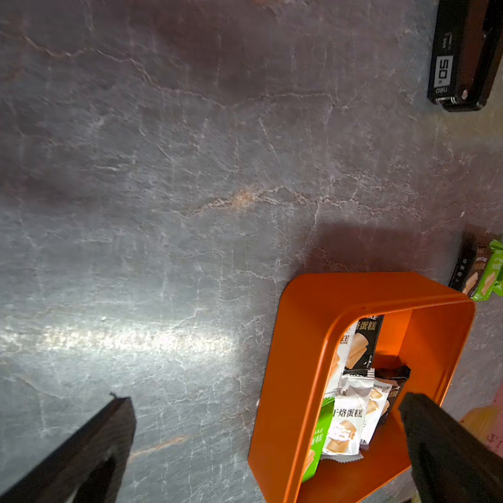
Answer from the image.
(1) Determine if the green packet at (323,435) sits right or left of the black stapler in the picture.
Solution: Left
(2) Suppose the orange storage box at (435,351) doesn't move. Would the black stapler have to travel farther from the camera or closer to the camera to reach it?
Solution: Farther
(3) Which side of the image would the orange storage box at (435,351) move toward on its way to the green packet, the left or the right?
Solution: Left
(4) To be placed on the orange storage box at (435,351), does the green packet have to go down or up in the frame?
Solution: Up
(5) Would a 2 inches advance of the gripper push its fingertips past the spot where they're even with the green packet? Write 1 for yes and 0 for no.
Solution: 0
